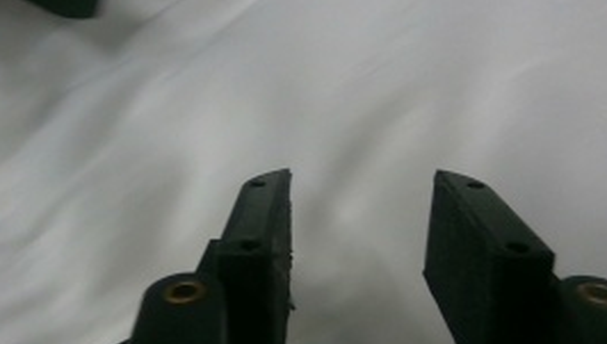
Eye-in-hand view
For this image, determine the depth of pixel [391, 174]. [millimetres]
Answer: 181 millimetres
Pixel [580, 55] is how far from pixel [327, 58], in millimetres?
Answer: 103 millimetres
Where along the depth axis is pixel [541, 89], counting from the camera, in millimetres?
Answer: 192 millimetres
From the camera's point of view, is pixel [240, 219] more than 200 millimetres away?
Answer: no
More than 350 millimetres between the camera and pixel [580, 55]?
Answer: no
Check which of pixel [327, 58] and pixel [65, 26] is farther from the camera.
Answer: pixel [65, 26]
